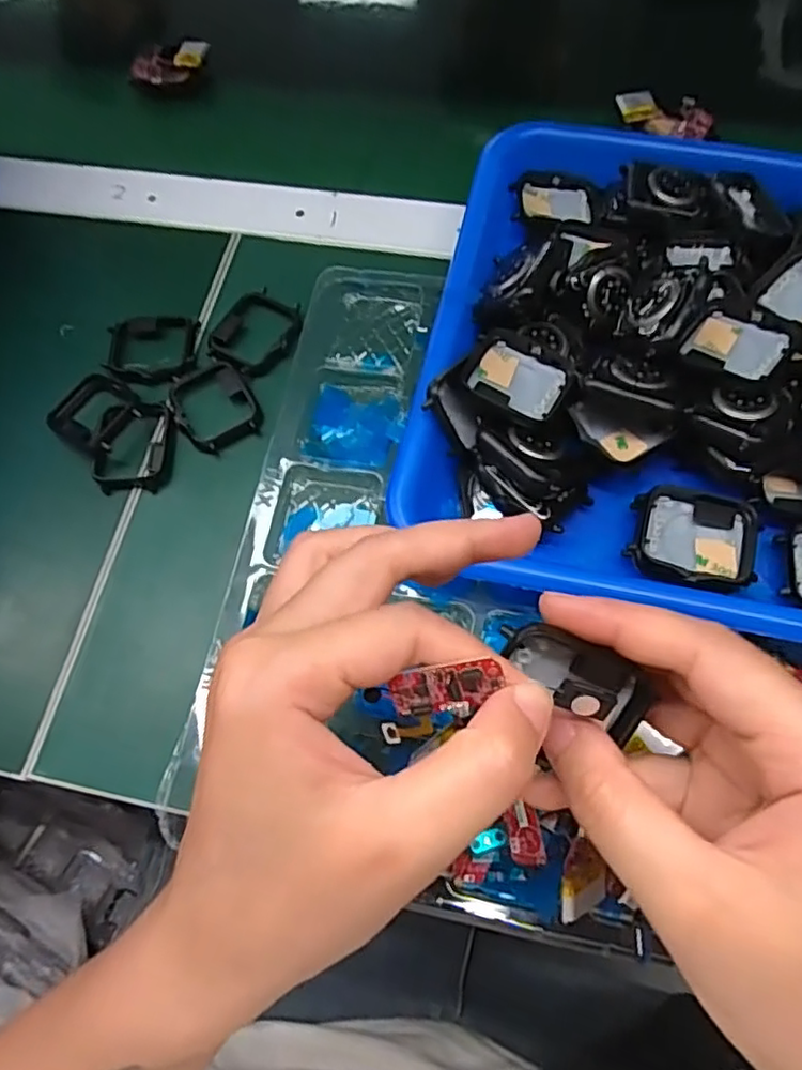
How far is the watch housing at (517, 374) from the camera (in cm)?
28.0
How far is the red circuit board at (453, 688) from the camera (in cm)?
17.0
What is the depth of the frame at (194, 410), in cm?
32.9
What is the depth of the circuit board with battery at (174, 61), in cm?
42.8
